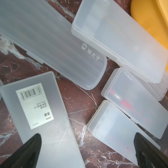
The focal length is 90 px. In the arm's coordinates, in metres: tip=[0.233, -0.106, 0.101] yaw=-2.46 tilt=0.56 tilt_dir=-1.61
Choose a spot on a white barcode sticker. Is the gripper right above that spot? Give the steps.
White barcode sticker: at (40, 116)
Going straight down, the gripper lands at: (69, 109)
Gap right in the picture ~ -0.047 m
Gap up in the picture ~ 0.004 m
Picture right, in the arm's axes = (cos(yaw), sin(yaw)) = (cos(-2.46), sin(-2.46)) = (-0.777, -0.630)
Picture up, in the arm's axes = (-sin(yaw), cos(yaw)) = (0.630, -0.777)
Move = gap right * picture right + gap up * picture up = -0.047 * (-0.777, -0.630) + 0.004 * (0.630, -0.777) = (0.039, 0.027) m
New position = tip + move = (0.233, -0.106) + (0.039, 0.027) = (0.272, -0.079) m
Length of the move = sqrt(0.039**2 + 0.027**2) = 0.047 m
Lined up (within 0.02 m)? 0.047 >= 0.02, so no
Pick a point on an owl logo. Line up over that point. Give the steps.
Owl logo: at (84, 46)
Going straight down, the gripper lands at: (69, 109)
Gap right in the picture ~ 0.025 m
Gap up in the picture ~ 0.107 m
Picture right, in the arm's axes = (cos(yaw), sin(yaw)) = (cos(-2.46), sin(-2.46)) = (-0.777, -0.630)
Picture up, in the arm's axes = (-sin(yaw), cos(yaw)) = (0.630, -0.777)
Move = gap right * picture right + gap up * picture up = 0.025 * (-0.777, -0.630) + 0.107 * (0.630, -0.777) = (0.048, -0.099) m
New position = tip + move = (0.233, -0.106) + (0.048, -0.099) = (0.281, -0.205) m
Length of the move = sqrt(0.048**2 + (-0.099)**2) = 0.110 m
Lined up before the move (within 0.02 m)? 0.110 >= 0.02, so no
